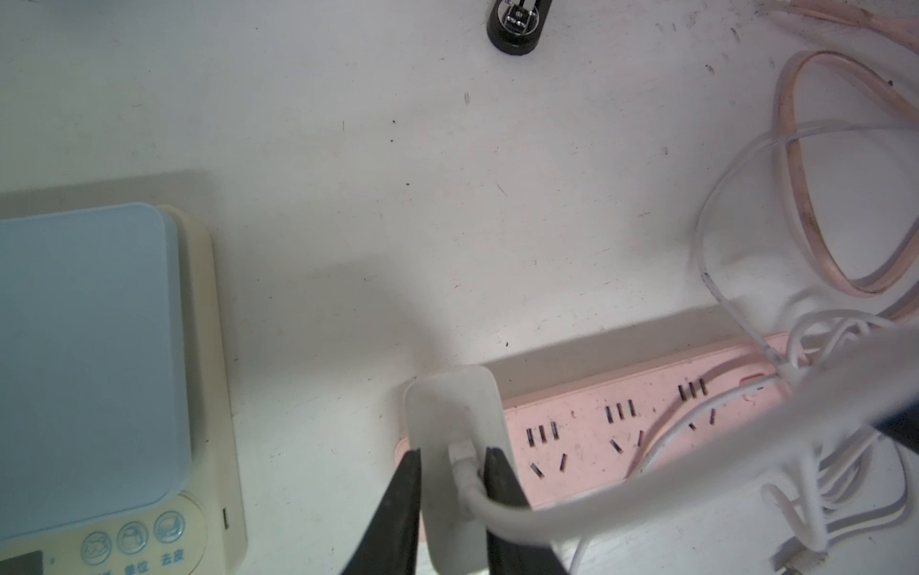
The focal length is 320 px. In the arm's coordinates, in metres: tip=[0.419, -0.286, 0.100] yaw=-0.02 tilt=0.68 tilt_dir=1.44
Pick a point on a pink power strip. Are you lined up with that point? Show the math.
Pink power strip: at (621, 448)
Going straight down, the gripper lands at: (454, 465)
Offset right in the image ~ 0.088 m
Offset up in the image ~ -0.012 m (measured in the arm's xy plane; from this camera angle, the point appears above the landing spot)
Image right, in the arm's axes = (cos(yaw), sin(yaw)) = (cos(-0.02), sin(-0.02)) = (1.000, -0.020)
Image up, in the arm's axes = (-sin(yaw), cos(yaw)) = (0.020, 1.000)
Move = offset right * image right + offset up * image up = 0.088 * (1.000, -0.020) + (-0.012) * (0.020, 1.000) = (0.088, -0.014) m
Goal = tip + move = (0.419, -0.286) + (0.088, -0.014) = (0.507, -0.300) m
Distance to move = sqrt(0.088**2 + (-0.014)**2) = 0.089 m
Lined up (within 0.02 m)? 0.089 >= 0.02, so no
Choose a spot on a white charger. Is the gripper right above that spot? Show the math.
White charger: at (448, 408)
Going straight down, the gripper lands at: (454, 465)
Offset right in the image ~ -0.002 m
Offset up in the image ~ 0.015 m
Image right, in the arm's axes = (cos(yaw), sin(yaw)) = (cos(-0.02), sin(-0.02)) = (1.000, -0.020)
Image up, in the arm's axes = (-sin(yaw), cos(yaw)) = (0.020, 1.000)
Move = offset right * image right + offset up * image up = -0.002 * (1.000, -0.020) + 0.015 * (0.020, 1.000) = (-0.002, 0.015) m
Goal = tip + move = (0.419, -0.286) + (-0.002, 0.015) = (0.417, -0.271) m
Distance to move = sqrt((-0.002)**2 + 0.015**2) = 0.015 m
Lined up (within 0.02 m)? 0.015 < 0.02, so yes
